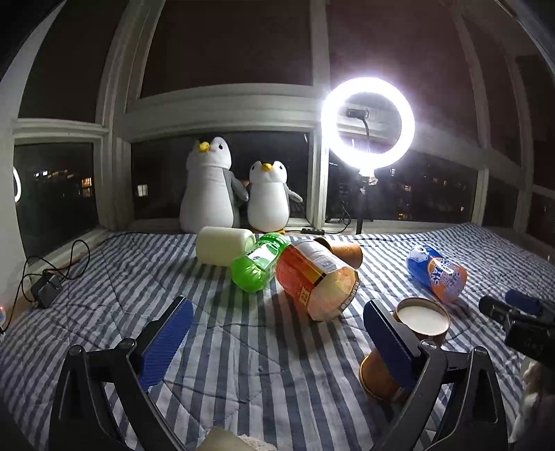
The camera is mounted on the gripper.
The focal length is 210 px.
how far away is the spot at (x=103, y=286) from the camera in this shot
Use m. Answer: About 0.281m from the camera.
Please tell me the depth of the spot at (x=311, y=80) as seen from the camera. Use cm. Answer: Looks like 53.7cm.
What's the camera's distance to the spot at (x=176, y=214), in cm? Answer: The camera is 70.1cm from the spot at (x=176, y=214).
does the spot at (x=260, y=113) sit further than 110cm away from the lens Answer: Nope.
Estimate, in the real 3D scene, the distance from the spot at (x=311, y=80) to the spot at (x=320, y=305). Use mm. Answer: That's roughly 648mm.
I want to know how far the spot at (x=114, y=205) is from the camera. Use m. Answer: That's 0.596m.
